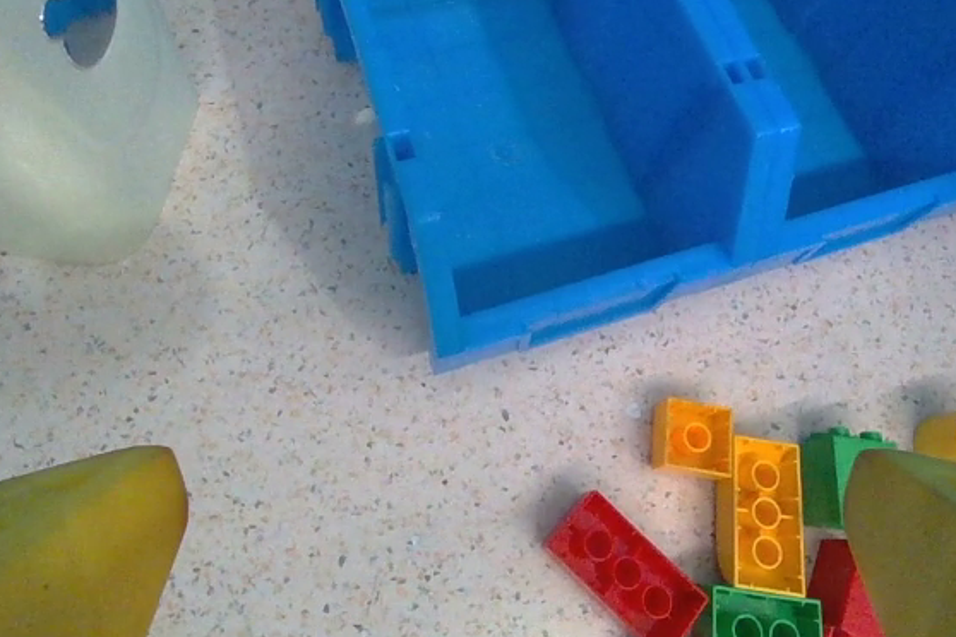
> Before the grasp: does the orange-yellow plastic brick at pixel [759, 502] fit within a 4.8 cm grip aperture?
yes
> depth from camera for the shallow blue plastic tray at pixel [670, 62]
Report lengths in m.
0.309 m
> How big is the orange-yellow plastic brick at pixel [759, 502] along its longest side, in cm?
6.3 cm
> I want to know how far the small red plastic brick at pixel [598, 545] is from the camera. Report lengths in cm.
28.4 cm
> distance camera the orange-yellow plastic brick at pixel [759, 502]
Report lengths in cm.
29.9 cm
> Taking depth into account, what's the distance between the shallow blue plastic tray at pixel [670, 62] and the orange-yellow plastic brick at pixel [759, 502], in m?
0.205 m
